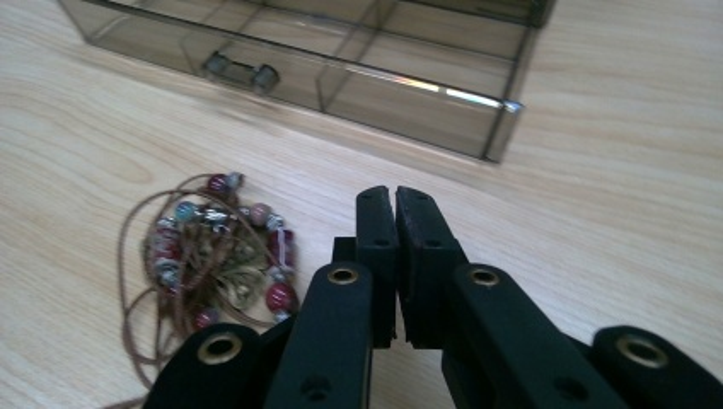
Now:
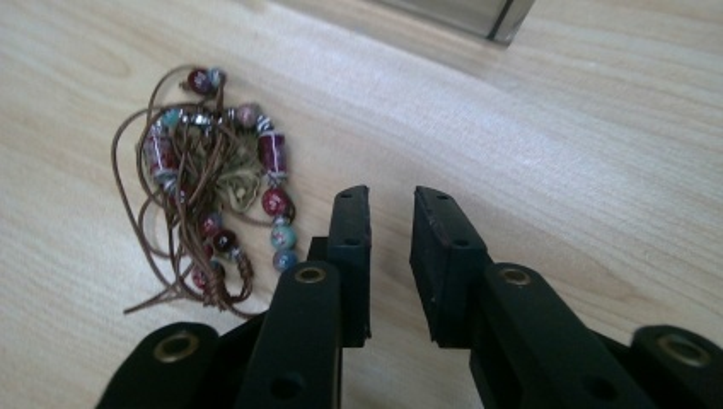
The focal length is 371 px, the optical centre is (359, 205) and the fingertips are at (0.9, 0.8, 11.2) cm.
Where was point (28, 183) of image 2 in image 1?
[13, 279]
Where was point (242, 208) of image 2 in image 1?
[241, 305]
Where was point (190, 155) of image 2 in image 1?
[195, 249]
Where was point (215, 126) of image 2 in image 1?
[227, 220]
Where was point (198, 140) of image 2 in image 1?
[206, 237]
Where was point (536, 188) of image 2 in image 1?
[542, 284]
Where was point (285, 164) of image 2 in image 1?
[292, 260]
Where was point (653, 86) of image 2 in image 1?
[636, 196]
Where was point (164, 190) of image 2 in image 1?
[162, 281]
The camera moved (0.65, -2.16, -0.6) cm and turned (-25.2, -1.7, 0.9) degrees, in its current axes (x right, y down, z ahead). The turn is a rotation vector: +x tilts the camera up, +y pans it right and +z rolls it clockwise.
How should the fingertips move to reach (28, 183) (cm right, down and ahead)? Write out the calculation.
Same point in image 1: (13, 279)
Lens distortion: small
Without the rotation = (13, 279) rotated by (25.2, 1.7, -0.9) degrees = (30, 119)
Shift in y = 119 - 183 = -64 px
Pixels from centre = 119 - 205 = -86 px
Depth = (focal length * move down - pixels from centre * move ahead) / shift = (371 * (-2.16) - (-86) * (-0.6)) / (-64) = (-801.36 - 51.6) / (-64) = -852.96 / (-64) = 13.3 cm
Right of the camera = (x - centre x) * depth / focal length = (28 - 359) * 13.3 / 371 = -11.9 cm
Down from the camera = (y - centre y) * depth / focal length = (183 - 205) * 13.3 / 371 = -0.8 cm
From the fingertips = (right, down, depth) - fingertips = (-11.9, -0.8, 13.3) - (0.9, 0.8, 11.2) = (-12.8, -1.6, 2.1) cm
Between the fingers? no
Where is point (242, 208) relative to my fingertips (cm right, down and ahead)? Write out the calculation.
Same point in image 1: (241, 305)
Lens distortion: small
Without the rotation = (241, 305) rotated by (25.2, 1.7, -0.9) degrees = (256, 140)
Shift in y = 140 - 208 = -68 px
Pixels from centre = 140 - 205 = -65 px
Depth = (focal length * move down - pixels from centre * move ahead) / shift = (371 * (-2.16) - (-65) * (-0.6)) / (-68) = (-801.36 - 39) / (-68) = -840.36 / (-68) = 12.4 cm
Right of the camera = (x - centre x) * depth / focal length = (242 - 359) * 12.4 / 371 = -3.9 cm
Down from the camera = (y - centre y) * depth / focal length = (208 - 205) * 12.4 / 371 = 0.1 cm
From the fingertips = (right, down, depth) - fingertips = (-3.9, 0.1, 12.4) - (0.9, 0.8, 11.2) = (-4.8, -0.7, 1.2) cm
Between the fingers? maybe
